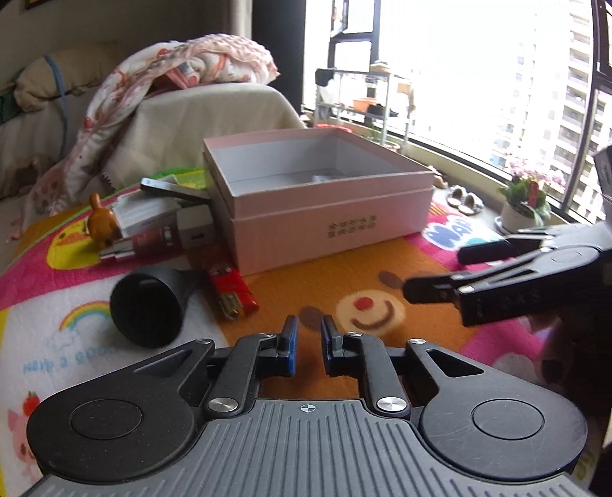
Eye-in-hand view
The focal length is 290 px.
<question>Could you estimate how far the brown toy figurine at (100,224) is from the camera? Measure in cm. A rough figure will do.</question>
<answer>22 cm.</answer>
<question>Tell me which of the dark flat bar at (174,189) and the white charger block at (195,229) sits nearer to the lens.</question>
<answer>The white charger block.</answer>
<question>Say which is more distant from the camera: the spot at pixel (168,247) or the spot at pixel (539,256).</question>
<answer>The spot at pixel (168,247).</answer>
